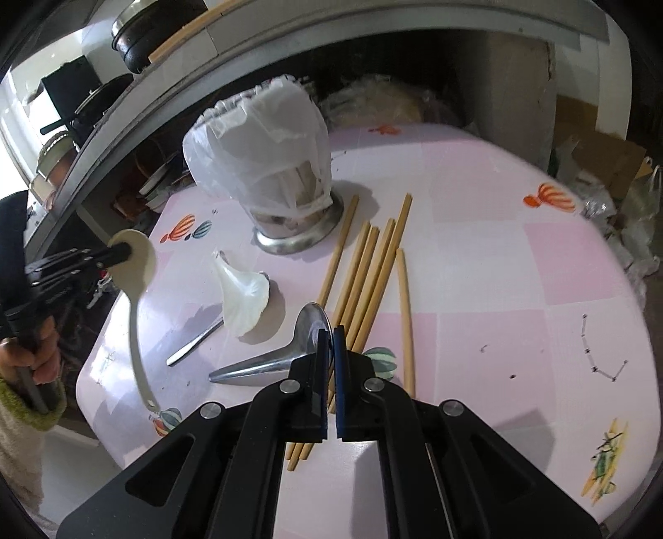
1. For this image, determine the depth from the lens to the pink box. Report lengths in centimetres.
Pink box not visible.
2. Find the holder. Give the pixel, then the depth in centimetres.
(x=265, y=166), 19.3 cm
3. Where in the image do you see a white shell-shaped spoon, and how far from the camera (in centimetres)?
(x=249, y=290), 25.3 cm
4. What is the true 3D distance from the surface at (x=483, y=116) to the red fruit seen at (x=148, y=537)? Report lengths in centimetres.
Not in the image.
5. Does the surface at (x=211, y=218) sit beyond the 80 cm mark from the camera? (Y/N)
N.
